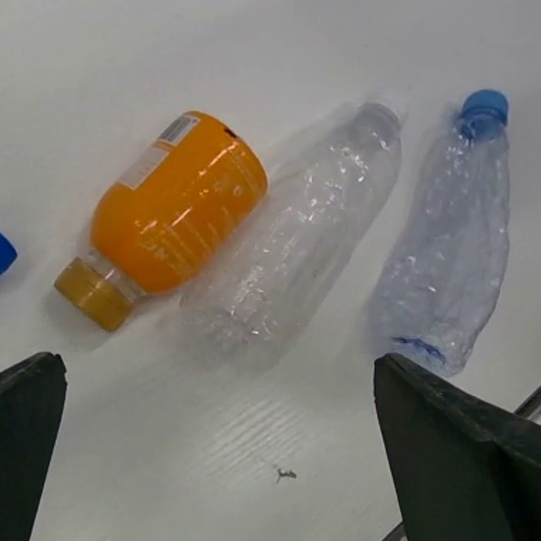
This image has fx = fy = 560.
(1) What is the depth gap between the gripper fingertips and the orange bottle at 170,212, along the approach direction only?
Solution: The orange bottle at 170,212: 12.1 cm.
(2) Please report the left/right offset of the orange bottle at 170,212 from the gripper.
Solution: Something like 2.8 cm left.
